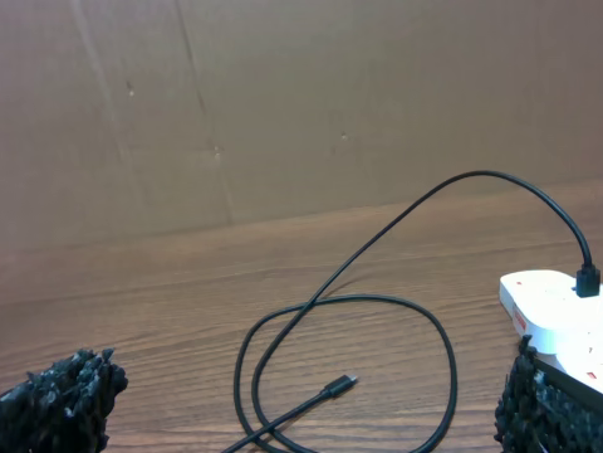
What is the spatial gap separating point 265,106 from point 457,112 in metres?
0.270

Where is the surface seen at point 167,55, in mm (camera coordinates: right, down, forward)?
(-183, -234, 561)

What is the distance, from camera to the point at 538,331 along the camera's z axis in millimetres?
285

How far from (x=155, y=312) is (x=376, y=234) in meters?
0.290

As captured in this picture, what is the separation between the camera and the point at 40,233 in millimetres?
693

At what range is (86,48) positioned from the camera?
0.565 meters

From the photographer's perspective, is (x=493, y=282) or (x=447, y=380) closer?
(x=447, y=380)

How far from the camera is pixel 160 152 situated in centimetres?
62.1

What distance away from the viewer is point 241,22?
536 mm

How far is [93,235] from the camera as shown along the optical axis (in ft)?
2.259

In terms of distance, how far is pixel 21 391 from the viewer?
7.3 cm

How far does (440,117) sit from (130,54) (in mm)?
440

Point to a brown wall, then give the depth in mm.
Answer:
[289,102], 575 mm

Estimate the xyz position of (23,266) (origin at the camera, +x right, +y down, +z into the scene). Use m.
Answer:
(-0.440, 0.063, 0.651)

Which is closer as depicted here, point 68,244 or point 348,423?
point 348,423

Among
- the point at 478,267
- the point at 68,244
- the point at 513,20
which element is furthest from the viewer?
the point at 68,244

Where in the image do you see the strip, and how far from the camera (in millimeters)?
[578,330], 270 millimeters

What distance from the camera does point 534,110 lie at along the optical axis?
55.4 cm

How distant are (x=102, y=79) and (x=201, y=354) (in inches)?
16.68
